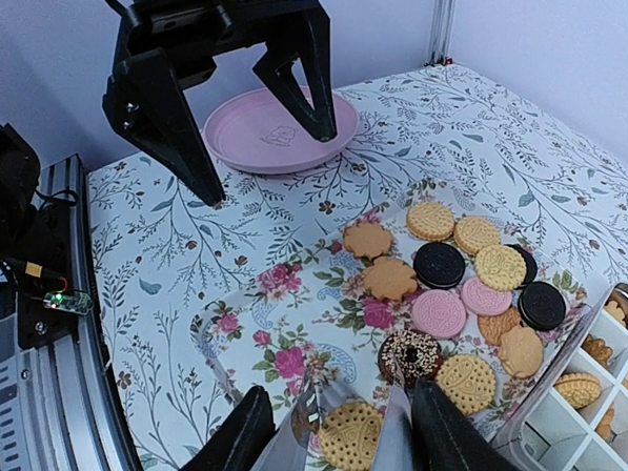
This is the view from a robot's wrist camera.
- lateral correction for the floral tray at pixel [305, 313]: left
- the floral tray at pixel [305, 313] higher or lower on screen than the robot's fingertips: higher
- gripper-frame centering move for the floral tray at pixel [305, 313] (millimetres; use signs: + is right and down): -26, 102
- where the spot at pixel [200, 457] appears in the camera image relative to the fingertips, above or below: below
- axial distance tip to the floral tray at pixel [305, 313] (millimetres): 158
